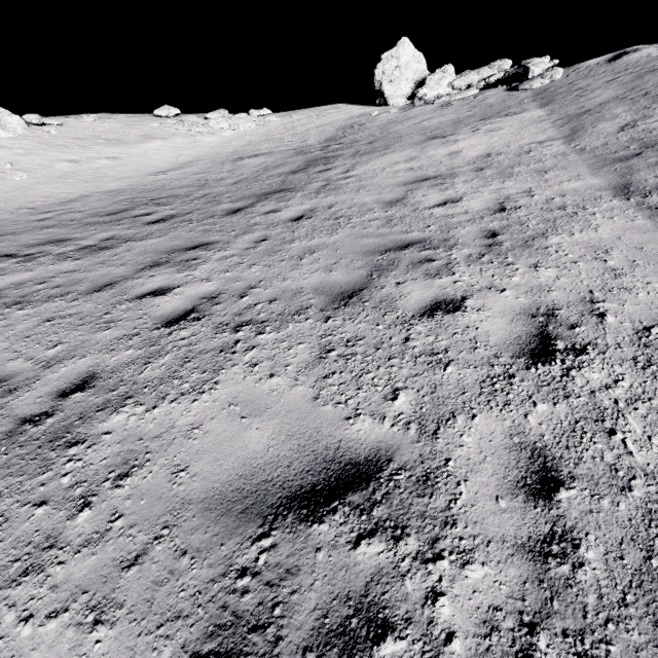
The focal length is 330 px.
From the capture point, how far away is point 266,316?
404 centimetres

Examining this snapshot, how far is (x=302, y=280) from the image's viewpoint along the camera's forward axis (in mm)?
4750

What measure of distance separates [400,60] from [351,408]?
23.5 m

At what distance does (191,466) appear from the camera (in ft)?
7.99

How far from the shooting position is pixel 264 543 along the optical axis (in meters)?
1.96

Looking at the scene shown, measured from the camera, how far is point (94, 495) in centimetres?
233

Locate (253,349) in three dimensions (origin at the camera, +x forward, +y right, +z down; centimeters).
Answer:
(350, -80, 21)

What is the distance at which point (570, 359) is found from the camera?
9.39 ft

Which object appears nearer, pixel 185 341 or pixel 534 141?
pixel 185 341

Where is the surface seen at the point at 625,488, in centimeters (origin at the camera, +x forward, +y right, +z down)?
(198, 178, 96)

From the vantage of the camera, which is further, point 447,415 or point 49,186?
point 49,186

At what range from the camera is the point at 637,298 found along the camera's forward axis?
3438 millimetres

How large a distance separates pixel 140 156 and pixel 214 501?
1954cm

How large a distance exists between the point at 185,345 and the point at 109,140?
20402mm

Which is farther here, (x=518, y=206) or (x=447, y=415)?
(x=518, y=206)

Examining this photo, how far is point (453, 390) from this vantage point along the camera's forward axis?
273 centimetres

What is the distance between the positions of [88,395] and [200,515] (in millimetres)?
1952

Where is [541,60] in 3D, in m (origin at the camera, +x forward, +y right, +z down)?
(15.59, 10.06, -12.74)

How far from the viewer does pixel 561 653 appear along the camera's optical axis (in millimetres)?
1459

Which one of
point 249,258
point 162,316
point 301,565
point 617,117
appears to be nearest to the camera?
point 301,565

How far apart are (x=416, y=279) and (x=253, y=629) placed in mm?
3758

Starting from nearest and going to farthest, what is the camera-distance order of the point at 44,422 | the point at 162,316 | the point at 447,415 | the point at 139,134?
the point at 447,415 < the point at 44,422 < the point at 162,316 < the point at 139,134

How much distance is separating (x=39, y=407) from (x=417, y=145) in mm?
12137
